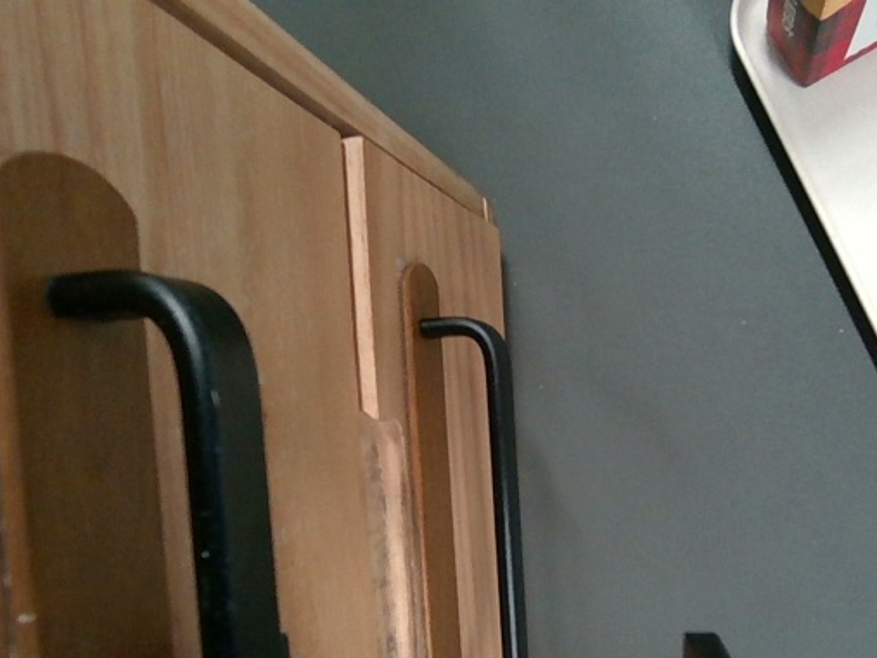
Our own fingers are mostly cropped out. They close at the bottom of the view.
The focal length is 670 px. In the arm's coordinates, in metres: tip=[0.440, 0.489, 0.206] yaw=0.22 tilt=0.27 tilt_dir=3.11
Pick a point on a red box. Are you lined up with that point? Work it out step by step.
Red box: pixel (819, 35)
Where the gripper would land: (612, 486)
Offset right in the image ≈ 0.097 m
Offset up in the image ≈ 0.202 m
Image right, in the arm's axes = (cos(yaw), sin(yaw)) = (cos(0.22), sin(0.22)) = (0.976, 0.218)
Image up, in the arm's axes = (-sin(yaw), cos(yaw)) = (-0.218, 0.976)
Move = offset right × image right + offset up × image up = 0.097 × (0.976, 0.218) + 0.202 × (-0.218, 0.976) = (0.051, 0.218) m
Target = tip + move = (0.440, 0.489) + (0.051, 0.218) = (0.491, 0.707) m
Distance to move = √(0.051² + 0.218²) = 0.224 m
Lined up (within 0.02 m)? 0.224 ≥ 0.02, so no
